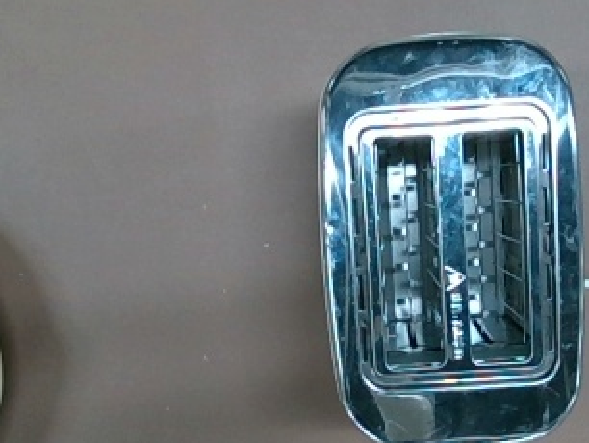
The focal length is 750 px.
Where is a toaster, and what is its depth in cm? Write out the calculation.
Position in the image: (449, 155)
Endpoints: (324, 250), (582, 250)
Span in the image = 582 - 324 = 258 px
Actual span ~ 15.5 cm
Depth = focal length * actual span / span in the image = 750 * 15.5 / 258 = 45.1 cm
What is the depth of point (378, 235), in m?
0.45
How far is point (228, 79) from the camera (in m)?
0.61
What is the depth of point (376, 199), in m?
0.45
